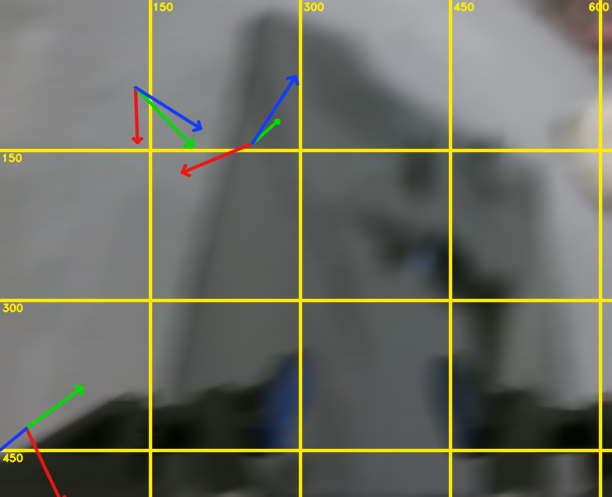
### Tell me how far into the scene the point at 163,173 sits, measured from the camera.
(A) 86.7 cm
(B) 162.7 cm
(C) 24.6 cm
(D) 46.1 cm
(C)

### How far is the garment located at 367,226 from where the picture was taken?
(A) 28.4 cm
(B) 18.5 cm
(A)

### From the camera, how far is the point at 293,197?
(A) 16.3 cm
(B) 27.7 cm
(B)

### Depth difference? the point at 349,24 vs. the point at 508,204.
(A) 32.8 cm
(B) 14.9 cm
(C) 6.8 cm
(C)

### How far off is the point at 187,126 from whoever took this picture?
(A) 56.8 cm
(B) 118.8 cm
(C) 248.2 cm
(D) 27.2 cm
(D)

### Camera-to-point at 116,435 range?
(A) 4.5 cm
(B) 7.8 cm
(B)

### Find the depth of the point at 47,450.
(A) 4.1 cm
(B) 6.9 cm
(B)

